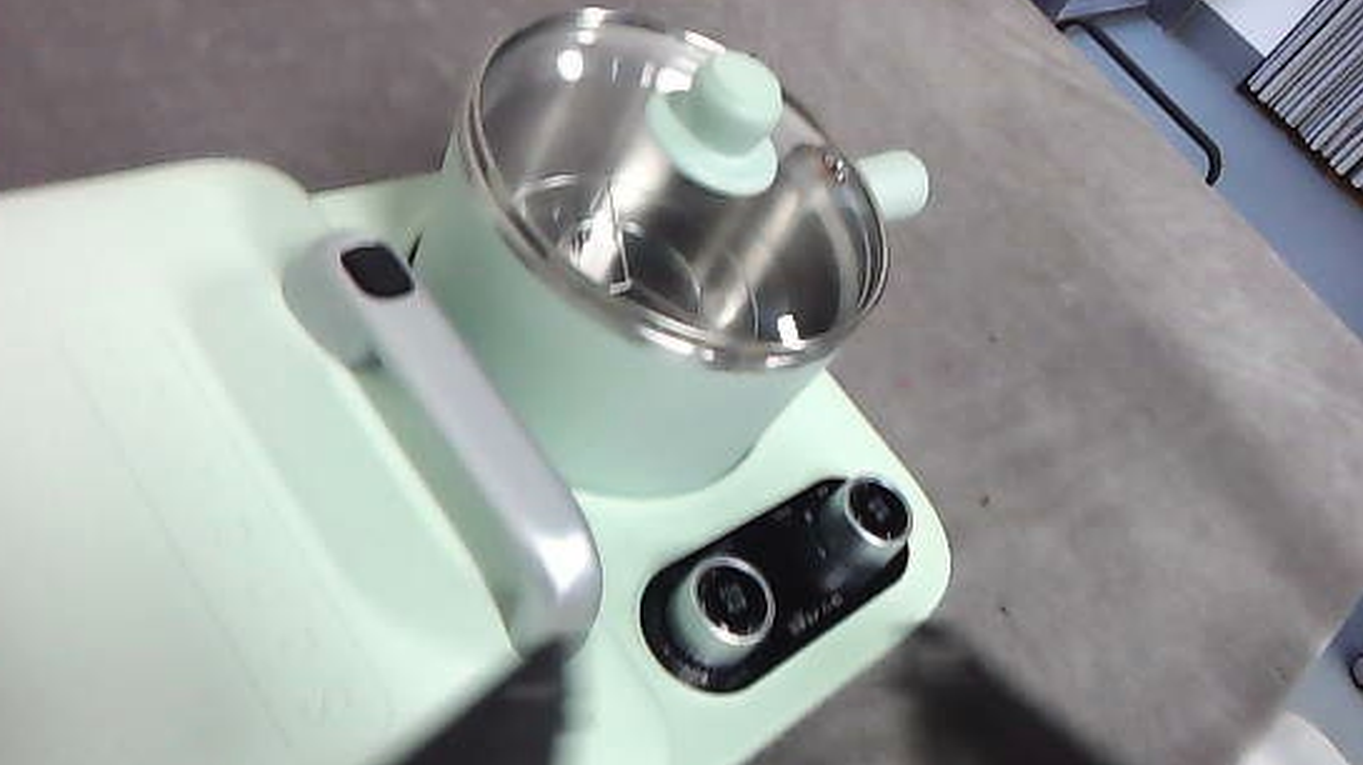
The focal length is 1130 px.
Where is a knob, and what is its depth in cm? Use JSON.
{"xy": [721, 606], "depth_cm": 37.9}
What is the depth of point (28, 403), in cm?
30.3
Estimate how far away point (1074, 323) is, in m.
0.73
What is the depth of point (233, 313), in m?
0.35
